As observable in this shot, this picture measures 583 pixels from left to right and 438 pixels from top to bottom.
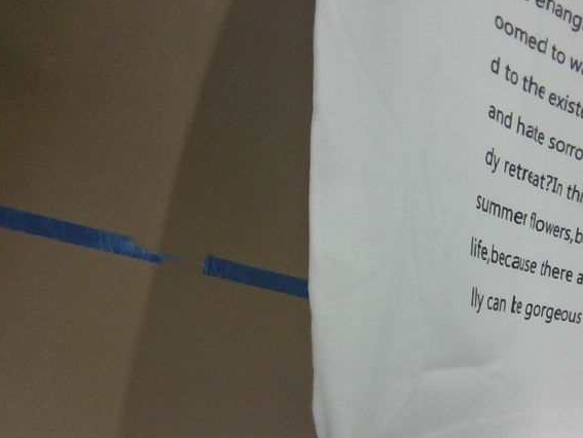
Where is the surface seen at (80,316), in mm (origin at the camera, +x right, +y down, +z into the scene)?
(-103, 48, 237)

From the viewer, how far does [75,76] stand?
0.751 ft

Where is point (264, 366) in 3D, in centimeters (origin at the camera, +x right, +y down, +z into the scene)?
(-1.4, 7.9, 25.4)

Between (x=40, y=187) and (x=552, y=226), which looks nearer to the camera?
(x=40, y=187)

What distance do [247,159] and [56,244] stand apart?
10.1cm

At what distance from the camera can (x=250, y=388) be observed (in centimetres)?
25.4

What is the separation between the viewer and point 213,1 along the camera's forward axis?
234 millimetres

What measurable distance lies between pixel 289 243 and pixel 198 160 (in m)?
0.06

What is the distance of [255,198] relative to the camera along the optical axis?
247 mm

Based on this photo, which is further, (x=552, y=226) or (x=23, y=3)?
(x=552, y=226)

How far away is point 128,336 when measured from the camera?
0.24 m

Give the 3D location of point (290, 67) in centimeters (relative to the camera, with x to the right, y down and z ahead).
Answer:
(0.0, -7.6, 24.1)

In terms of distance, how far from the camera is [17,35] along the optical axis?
0.22 m

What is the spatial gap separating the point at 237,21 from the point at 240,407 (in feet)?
0.65

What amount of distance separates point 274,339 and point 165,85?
0.14 meters

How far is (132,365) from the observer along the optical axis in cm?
24.1

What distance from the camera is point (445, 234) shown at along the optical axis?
0.778 ft

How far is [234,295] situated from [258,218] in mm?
42

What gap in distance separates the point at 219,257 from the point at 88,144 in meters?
0.08

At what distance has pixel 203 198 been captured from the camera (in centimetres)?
24.3
